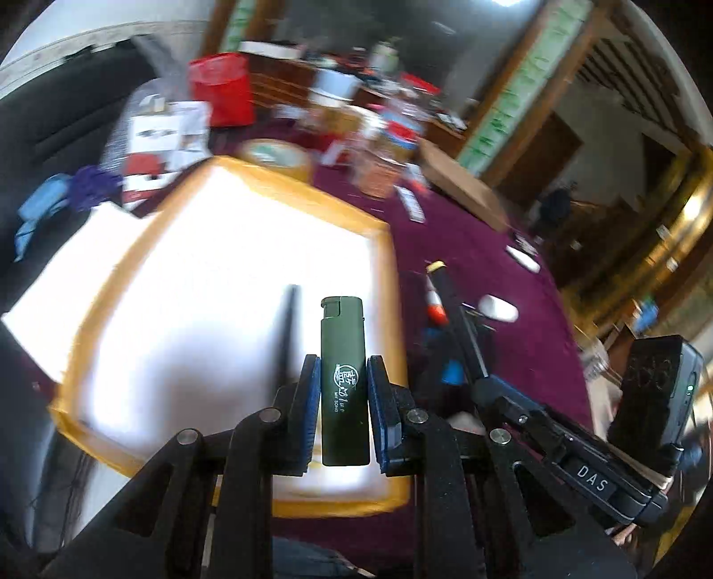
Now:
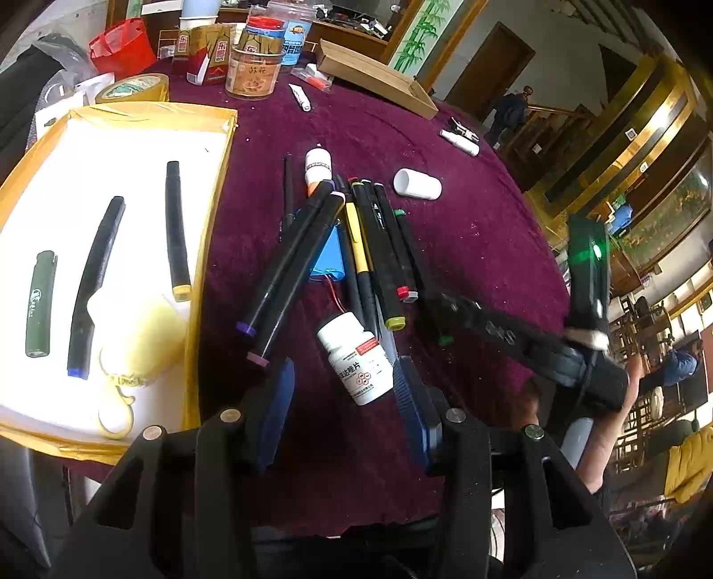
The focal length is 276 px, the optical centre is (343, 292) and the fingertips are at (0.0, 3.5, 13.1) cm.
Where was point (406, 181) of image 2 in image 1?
[492, 306]
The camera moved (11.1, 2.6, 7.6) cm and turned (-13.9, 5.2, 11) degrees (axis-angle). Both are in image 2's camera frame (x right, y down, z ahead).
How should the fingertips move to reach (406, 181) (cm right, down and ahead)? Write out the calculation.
Same point in image 1: (492, 306)
Lens distortion: too large to triangulate
Depth by eye ≈ 29.8 cm
Right of the camera ≈ 7.4 cm
Down from the camera ≈ -13.0 cm
Offset = (right, down, depth) − fingertips = (7.4, -13.0, 29.8) − (0.0, 3.5, 13.1) = (7.4, -16.5, 16.7) cm
Between the fingers? no
